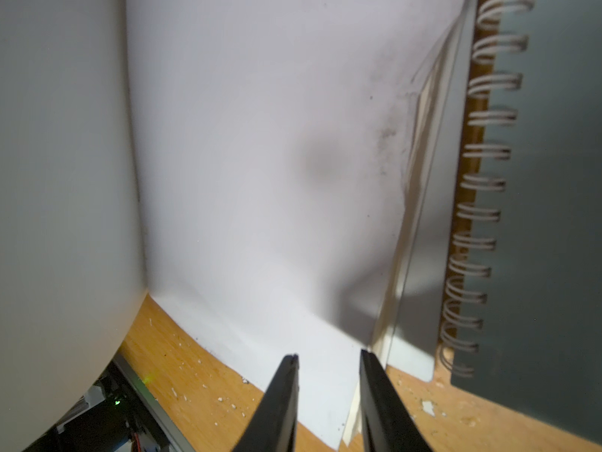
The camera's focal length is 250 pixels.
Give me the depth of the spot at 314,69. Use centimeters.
Roughly 8 centimeters
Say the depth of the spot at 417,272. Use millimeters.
Roughly 93 millimeters
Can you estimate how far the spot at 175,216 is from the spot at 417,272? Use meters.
Roughly 0.13 meters
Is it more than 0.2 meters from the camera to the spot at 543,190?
Nope
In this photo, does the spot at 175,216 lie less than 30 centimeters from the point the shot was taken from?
Yep
